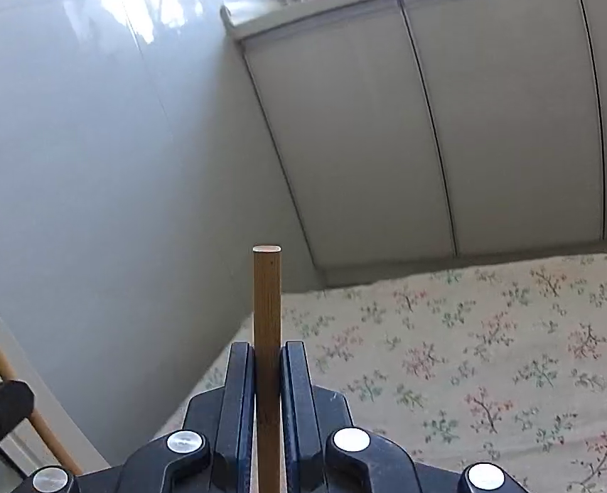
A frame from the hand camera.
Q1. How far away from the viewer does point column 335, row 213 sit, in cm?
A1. 114.4 centimeters

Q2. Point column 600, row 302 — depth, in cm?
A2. 45.8 centimeters

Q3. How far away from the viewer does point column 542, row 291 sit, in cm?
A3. 51.4 centimeters

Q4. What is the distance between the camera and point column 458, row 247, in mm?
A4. 1070 millimeters

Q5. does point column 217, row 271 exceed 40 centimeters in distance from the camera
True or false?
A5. true

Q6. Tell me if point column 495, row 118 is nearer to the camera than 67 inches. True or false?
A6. true

